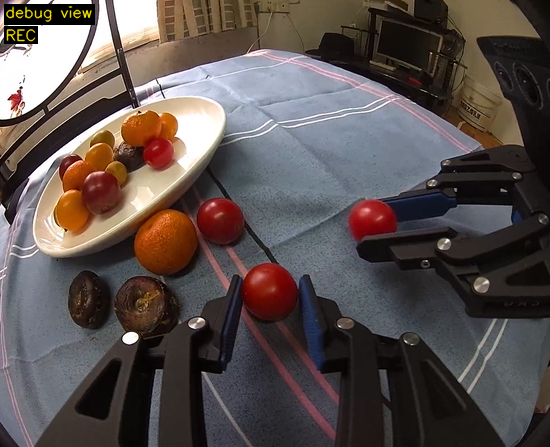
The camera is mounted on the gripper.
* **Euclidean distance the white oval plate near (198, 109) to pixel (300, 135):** 12.9 cm
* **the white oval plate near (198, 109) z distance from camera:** 23.6 cm
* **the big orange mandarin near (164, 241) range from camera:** 11.6 cm
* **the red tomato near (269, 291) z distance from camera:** 10.2 cm
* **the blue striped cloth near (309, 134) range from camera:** 23.4 cm
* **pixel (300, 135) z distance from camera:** 23.0 cm
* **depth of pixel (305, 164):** 19.8 cm
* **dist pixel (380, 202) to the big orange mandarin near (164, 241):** 12.5 cm
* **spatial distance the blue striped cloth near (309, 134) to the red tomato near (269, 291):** 19.2 cm
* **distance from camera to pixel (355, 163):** 20.2 cm
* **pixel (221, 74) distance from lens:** 42.0 cm
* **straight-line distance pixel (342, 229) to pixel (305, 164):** 7.7 cm
